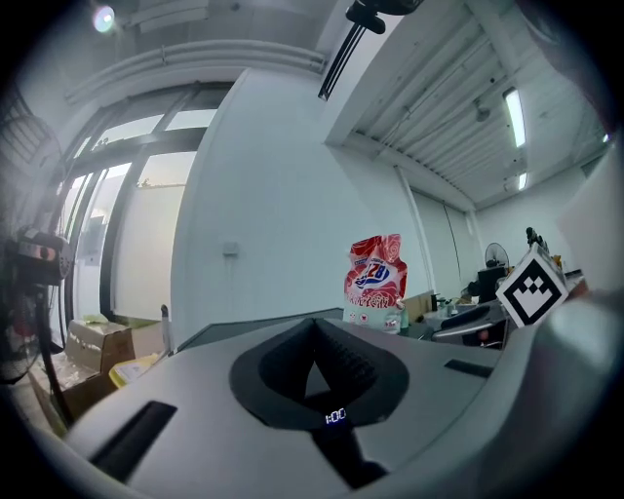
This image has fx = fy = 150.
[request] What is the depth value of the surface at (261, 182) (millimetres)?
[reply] 1060mm, roughly.
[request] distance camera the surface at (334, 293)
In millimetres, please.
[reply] Somewhere near 1045mm.
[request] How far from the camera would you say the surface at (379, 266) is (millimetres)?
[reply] I'd estimate 385mm.
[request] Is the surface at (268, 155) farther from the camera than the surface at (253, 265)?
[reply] yep
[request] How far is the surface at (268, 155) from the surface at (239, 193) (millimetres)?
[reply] ~468mm
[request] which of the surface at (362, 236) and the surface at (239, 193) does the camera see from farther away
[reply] The surface at (362, 236) is more distant.
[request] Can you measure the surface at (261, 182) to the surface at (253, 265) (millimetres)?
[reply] That's roughly 641mm.
